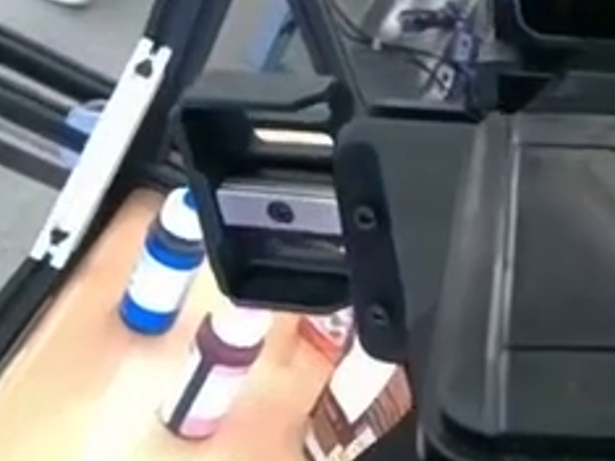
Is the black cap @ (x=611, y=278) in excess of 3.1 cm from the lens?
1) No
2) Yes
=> 2) Yes
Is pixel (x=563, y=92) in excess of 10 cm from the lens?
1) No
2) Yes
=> 2) Yes
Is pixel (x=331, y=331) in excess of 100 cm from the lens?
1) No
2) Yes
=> 1) No
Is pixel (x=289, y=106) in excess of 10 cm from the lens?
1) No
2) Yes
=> 2) Yes
